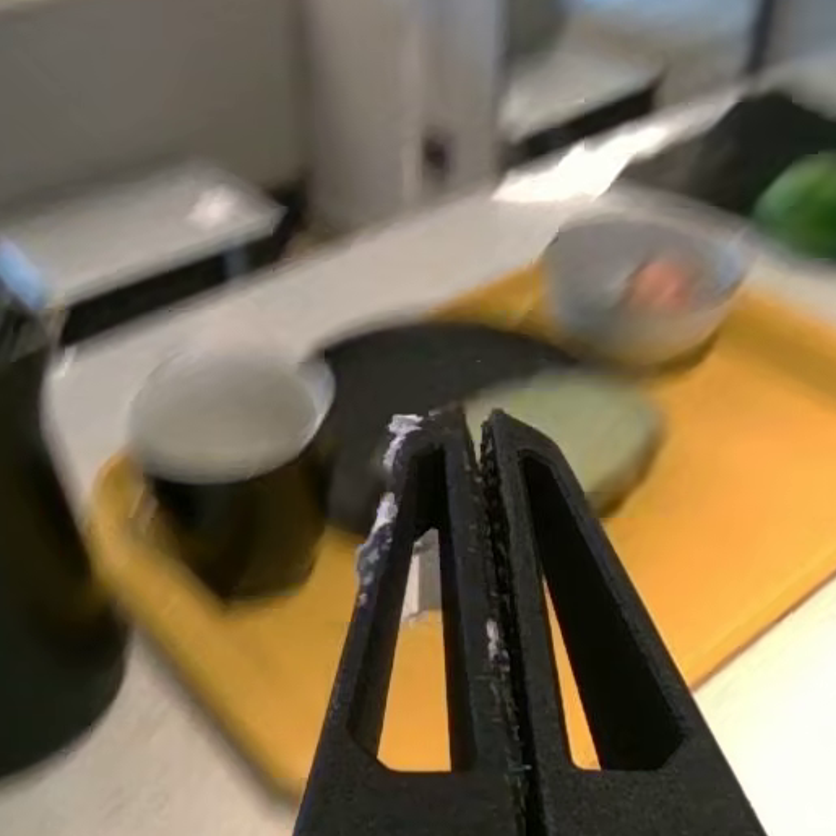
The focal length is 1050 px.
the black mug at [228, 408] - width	85 millimetres
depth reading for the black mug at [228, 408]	506 millimetres
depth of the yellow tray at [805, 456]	590 millimetres
